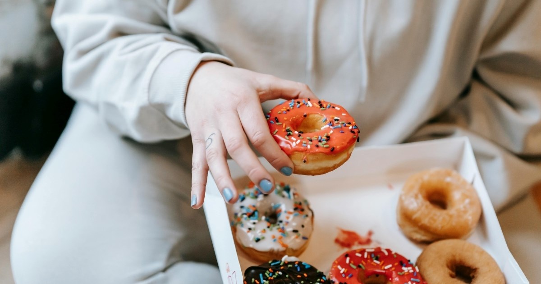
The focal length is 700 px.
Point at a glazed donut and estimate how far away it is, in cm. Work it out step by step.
Pixel: (314, 135)
Edges: (266, 115), (351, 151)
Apparent size = sqrt((351 - 266)^2 + (151 - 115)^2) = 92 px
True size: about 8.6 cm
Depth = focal length * true size / apparent size = 700 * 8.6 / 92 = 65.4 cm
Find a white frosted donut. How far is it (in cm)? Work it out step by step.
Pixel: (271, 222)
Edges: (231, 218), (311, 226)
Apparent size = sqrt((311 - 231)^2 + (226 - 218)^2) = 80 px
True size: about 8.6 cm
Depth = focal length * true size / apparent size = 700 * 8.6 / 80 = 75.2 cm
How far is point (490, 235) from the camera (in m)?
0.744
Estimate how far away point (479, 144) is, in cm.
78.1
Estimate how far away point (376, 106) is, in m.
0.798
